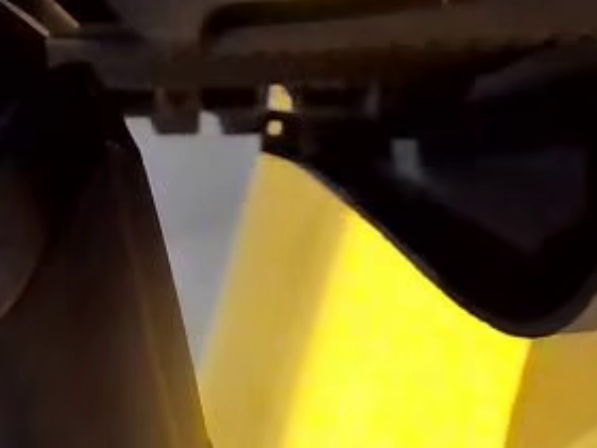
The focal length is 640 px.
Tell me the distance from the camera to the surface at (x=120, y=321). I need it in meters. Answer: 0.066
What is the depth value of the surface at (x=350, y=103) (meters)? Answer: 0.113
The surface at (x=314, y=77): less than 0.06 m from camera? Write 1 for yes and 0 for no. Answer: 0
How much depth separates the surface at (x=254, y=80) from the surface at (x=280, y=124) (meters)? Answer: 0.034
